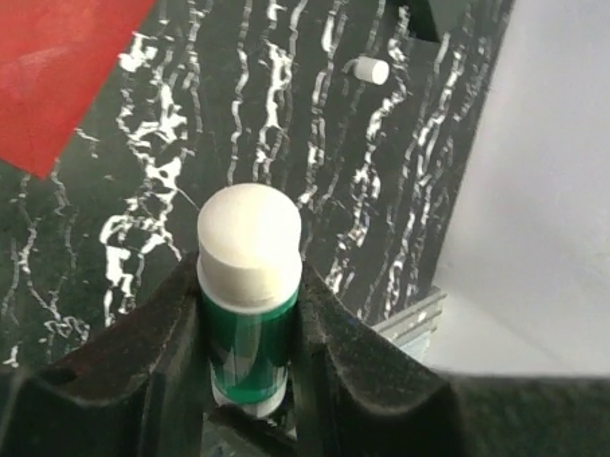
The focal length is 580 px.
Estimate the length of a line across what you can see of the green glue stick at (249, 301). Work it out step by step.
Actual size ≈ 1.7 cm
Edges: (204, 301), (296, 301)
Apparent size = 296 - 204 = 92 px
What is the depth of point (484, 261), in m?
0.793
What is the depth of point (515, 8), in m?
0.694
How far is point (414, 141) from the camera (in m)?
0.629
